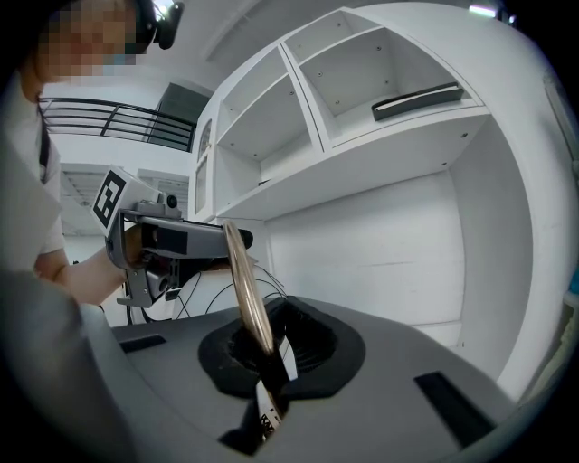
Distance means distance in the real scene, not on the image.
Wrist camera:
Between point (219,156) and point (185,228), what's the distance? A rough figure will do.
The distance is about 53 centimetres.
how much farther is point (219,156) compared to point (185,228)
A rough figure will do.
Something like 39 centimetres.
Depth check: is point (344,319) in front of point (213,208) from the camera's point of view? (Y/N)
Y
